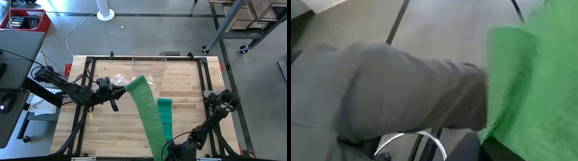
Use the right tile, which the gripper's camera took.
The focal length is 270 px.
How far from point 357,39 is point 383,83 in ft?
6.580

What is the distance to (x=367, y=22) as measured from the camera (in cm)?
247.8

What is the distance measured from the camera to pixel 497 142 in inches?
3.66

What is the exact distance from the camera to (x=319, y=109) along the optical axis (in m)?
0.509

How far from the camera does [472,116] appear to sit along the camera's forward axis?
562mm

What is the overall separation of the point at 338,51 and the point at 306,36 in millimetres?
3047

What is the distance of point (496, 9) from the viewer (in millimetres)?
1532

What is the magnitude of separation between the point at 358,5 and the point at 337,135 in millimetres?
2551

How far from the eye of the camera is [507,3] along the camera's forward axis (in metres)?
1.505

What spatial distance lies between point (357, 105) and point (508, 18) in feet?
3.690

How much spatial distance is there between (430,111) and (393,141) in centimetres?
84.9

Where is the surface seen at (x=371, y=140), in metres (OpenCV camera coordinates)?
(-0.145, 0.143, 0.623)

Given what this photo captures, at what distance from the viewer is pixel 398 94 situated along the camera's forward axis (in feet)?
1.748

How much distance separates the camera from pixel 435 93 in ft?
1.755

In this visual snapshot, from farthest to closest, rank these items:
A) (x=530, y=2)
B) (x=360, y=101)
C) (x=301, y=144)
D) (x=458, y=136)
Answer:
(x=530, y=2), (x=458, y=136), (x=360, y=101), (x=301, y=144)

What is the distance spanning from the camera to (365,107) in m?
0.534

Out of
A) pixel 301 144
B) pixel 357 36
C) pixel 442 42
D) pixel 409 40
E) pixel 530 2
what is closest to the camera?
pixel 301 144

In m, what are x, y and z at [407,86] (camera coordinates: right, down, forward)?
(-0.051, 0.012, 0.532)

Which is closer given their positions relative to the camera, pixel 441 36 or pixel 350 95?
pixel 350 95

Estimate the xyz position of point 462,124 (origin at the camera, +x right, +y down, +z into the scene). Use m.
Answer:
(0.062, 0.099, 0.581)

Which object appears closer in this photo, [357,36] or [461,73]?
[461,73]

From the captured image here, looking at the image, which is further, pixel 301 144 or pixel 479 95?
pixel 479 95

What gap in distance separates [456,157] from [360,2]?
2982mm
